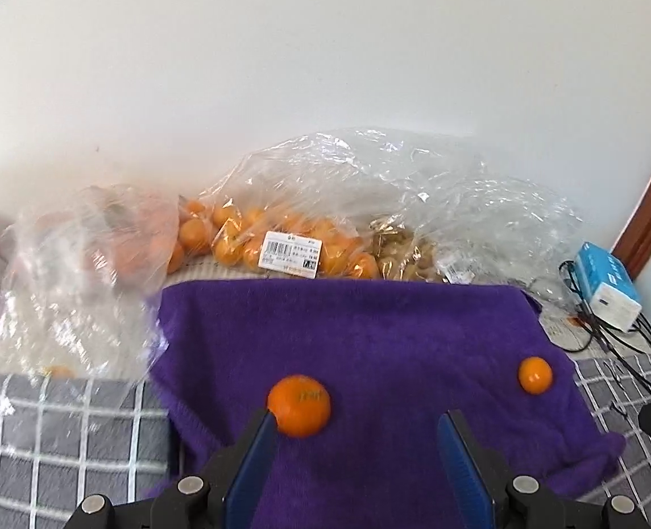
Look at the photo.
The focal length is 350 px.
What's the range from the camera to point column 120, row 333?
23.2 cm
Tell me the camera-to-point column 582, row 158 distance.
41.4 cm
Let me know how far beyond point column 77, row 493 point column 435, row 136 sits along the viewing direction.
23.6 cm
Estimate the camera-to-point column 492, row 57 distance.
33.2 cm
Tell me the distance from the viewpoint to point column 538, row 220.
36.5 cm
